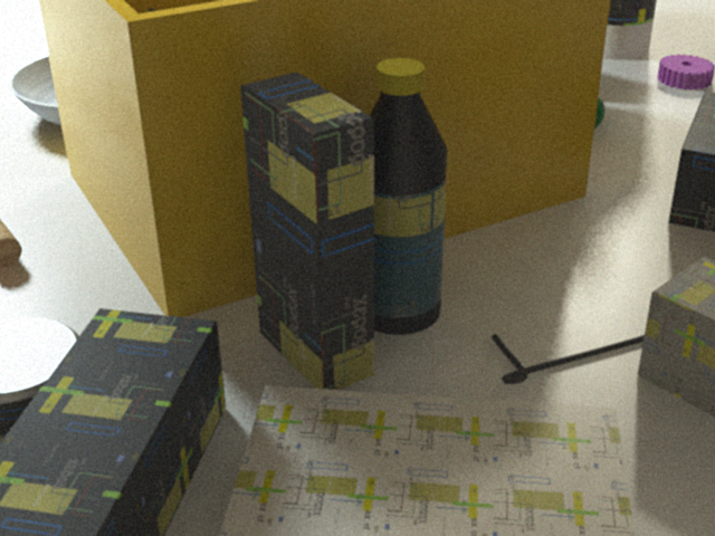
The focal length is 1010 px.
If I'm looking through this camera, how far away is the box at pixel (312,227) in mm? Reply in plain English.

The box at pixel (312,227) has a depth from the camera of 587 mm.

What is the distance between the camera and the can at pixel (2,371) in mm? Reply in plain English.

Seen from the camera, the can at pixel (2,371) lies at a depth of 623 mm.

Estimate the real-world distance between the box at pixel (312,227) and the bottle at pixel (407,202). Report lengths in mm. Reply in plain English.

The bottle at pixel (407,202) lies at a distance from the box at pixel (312,227) of about 88 mm.

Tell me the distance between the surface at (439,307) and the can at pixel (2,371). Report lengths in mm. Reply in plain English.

As the crow flies, the surface at (439,307) to the can at pixel (2,371) is 294 mm.

